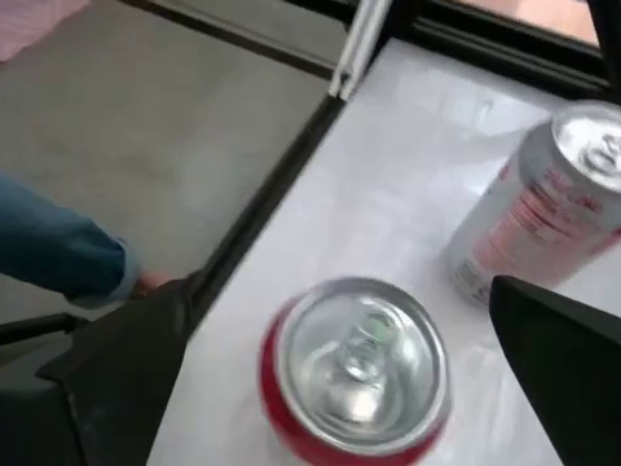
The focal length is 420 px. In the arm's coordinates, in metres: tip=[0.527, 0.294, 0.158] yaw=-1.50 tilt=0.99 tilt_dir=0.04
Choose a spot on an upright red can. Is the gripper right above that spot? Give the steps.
Upright red can: at (360, 369)
Spot straight below the gripper: (332, 341)
Offset right in the image ≈ 0.008 m
Offset up in the image ≈ -0.009 m
Image right, in the arm's axes = (cos(yaw), sin(yaw)) = (cos(-1.50), sin(-1.50)) = (0.071, -0.997)
Image up, in the arm's axes = (-sin(yaw), cos(yaw)) = (0.997, 0.071)
Move = offset right × image right + offset up × image up = 0.008 × (0.071, -0.997) + (-0.009) × (0.997, 0.071) = (-0.008, -0.009) m
New position = tip + move = (0.527, 0.294) + (-0.008, -0.009) = (0.519, 0.285) m
Distance to move = √((-0.008)² + (-0.009)²) = 0.012 m
Lined up (within 0.02 m)? 0.012 < 0.02, so yes
